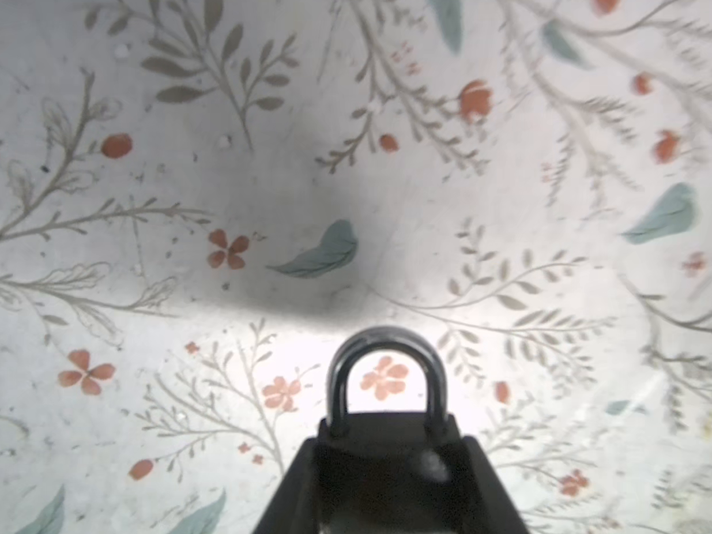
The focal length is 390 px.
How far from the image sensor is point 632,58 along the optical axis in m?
0.120

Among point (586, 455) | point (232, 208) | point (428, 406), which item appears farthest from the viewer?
point (586, 455)

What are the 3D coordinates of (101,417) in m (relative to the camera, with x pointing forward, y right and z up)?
(0.131, -0.079, -0.043)

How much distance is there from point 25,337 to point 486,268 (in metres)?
0.142

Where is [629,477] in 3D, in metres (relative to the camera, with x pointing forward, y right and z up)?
(0.176, 0.126, -0.090)

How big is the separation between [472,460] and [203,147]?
10.1 cm

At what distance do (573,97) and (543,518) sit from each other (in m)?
0.166

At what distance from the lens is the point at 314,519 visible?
0.086m

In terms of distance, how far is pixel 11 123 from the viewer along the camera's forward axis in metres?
0.104

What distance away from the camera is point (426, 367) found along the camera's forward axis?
9.9 cm

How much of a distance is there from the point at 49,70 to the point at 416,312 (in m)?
0.121

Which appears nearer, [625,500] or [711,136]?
[711,136]

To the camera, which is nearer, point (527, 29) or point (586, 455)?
point (527, 29)

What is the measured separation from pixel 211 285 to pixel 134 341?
0.091ft

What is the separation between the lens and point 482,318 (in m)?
0.140

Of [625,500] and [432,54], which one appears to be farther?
[625,500]

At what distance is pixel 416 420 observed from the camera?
3.77 inches

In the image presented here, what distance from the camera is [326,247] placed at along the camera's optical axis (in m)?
0.125

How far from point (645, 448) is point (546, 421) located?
0.190 feet

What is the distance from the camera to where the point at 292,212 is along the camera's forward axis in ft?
0.394

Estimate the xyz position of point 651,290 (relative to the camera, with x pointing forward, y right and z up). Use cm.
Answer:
(14.8, 11.9, -0.9)

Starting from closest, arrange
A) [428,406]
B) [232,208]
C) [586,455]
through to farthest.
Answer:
[428,406]
[232,208]
[586,455]

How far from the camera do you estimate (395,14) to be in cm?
10.7
